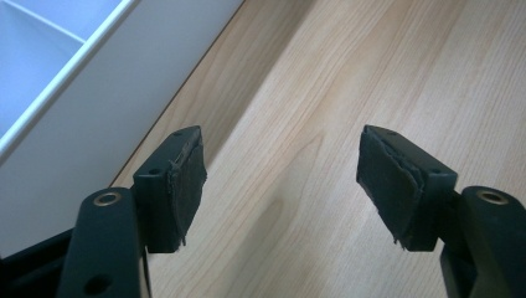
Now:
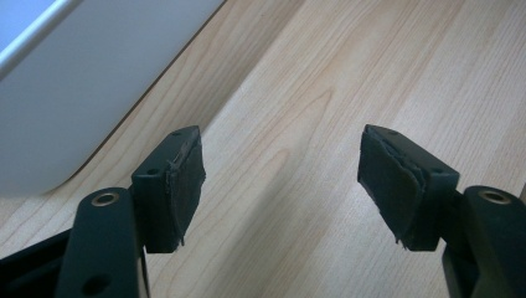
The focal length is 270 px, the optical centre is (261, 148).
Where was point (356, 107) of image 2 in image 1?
[348, 150]
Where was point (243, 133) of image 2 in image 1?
[235, 186]
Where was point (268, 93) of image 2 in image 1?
[258, 142]
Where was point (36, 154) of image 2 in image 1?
[24, 238]
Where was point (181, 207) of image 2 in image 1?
on the gripper
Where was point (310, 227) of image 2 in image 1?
[308, 281]
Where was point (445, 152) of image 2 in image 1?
hidden
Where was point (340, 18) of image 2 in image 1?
[327, 56]
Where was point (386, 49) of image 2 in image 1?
[375, 85]
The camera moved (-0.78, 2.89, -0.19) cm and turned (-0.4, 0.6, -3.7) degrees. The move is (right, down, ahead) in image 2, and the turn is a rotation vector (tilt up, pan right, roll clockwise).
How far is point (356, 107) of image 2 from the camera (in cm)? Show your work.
In image 1: (348, 150)
Lens distortion: small
Corrected for the turn = (348, 150) rotated by (0.4, -0.6, 3.7) degrees = (345, 154)
Shift in y = 154 − 107 = 47 px
Pixels from centre = 154 − 148 = 6 px
Depth = (focal length × move down − pixels from centre × move ahead) / shift = (270 × 2.89 − 6 × (-0.19)) / 47 = (780.3 − (-1.14)) / 47 = 781.44 / 47 = 16.6 cm
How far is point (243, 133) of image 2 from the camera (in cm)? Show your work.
In image 1: (235, 186)
Lens distortion: small
Corrected for the turn = (235, 186) rotated by (0.4, -0.6, 3.7) degrees = (230, 182)
Shift in y = 182 − 133 = 49 px
Pixels from centre = 182 − 148 = 34 px
Depth = (focal length × move down − pixels from centre × move ahead) / shift = (270 × 2.89 − 34 × (-0.19)) / 49 = (780.3 − (-6.46)) / 49 = 786.76 / 49 = 16.1 cm
